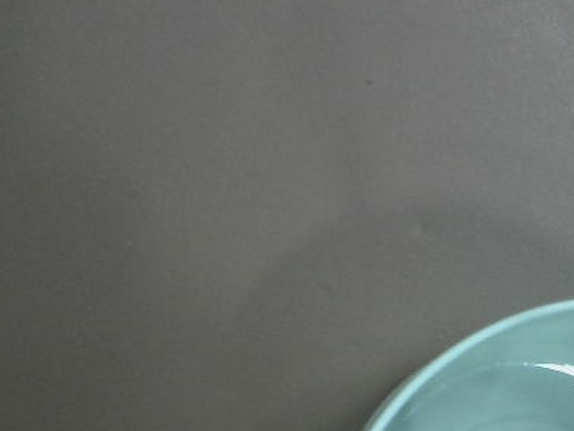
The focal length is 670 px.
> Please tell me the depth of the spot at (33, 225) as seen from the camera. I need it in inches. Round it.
7
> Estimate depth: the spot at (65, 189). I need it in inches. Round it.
7
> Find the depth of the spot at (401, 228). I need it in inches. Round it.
7
